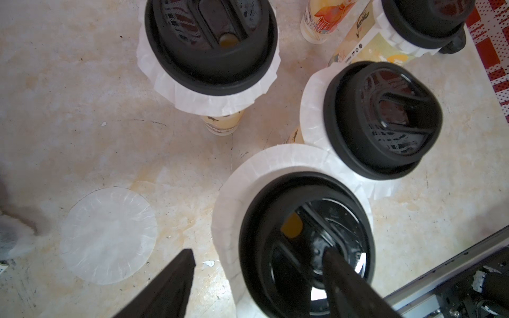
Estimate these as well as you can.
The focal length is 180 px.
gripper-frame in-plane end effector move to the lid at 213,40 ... Left by 1 in / up by 4 in.
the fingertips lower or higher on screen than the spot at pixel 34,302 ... Higher.
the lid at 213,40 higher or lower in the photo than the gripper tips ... Higher.
